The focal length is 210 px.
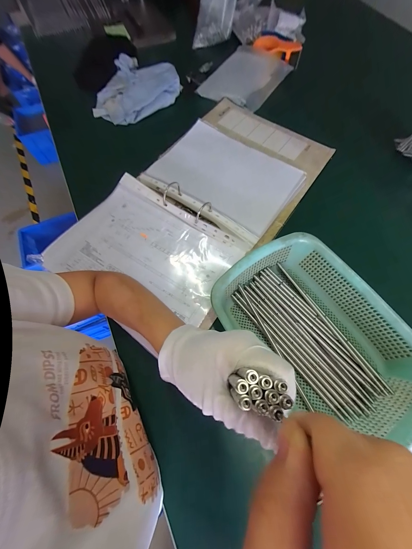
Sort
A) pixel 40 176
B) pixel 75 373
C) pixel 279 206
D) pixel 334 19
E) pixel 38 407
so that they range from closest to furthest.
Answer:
1. pixel 38 407
2. pixel 75 373
3. pixel 279 206
4. pixel 334 19
5. pixel 40 176

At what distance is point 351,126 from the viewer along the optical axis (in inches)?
39.17

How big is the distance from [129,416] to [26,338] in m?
0.14

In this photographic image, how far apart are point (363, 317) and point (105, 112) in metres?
0.72

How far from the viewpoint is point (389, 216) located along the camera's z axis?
82.0cm

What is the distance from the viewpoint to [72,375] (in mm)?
214

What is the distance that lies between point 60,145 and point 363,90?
47.91 inches

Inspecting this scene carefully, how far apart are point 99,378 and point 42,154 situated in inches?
55.96

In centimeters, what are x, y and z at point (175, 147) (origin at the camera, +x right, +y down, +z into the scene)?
(-7.2, -29.4, 49.7)

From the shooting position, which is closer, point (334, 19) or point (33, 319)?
point (33, 319)

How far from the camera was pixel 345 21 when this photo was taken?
2.165 ft

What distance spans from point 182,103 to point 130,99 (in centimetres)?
13.5

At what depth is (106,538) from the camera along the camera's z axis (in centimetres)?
15.8

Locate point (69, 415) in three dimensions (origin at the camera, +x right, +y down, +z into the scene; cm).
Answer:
(-12.5, 13.0, 19.7)

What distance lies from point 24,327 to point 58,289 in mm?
57

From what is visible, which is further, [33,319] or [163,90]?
[163,90]

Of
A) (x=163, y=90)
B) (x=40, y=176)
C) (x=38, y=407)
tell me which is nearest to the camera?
(x=38, y=407)

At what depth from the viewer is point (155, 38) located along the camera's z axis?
0.62m

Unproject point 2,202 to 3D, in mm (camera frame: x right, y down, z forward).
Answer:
(-1053, -373, 1107)

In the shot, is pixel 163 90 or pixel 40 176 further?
pixel 40 176

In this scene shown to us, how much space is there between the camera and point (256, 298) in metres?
0.39

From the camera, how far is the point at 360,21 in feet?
2.15

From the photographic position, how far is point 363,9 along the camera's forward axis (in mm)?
634
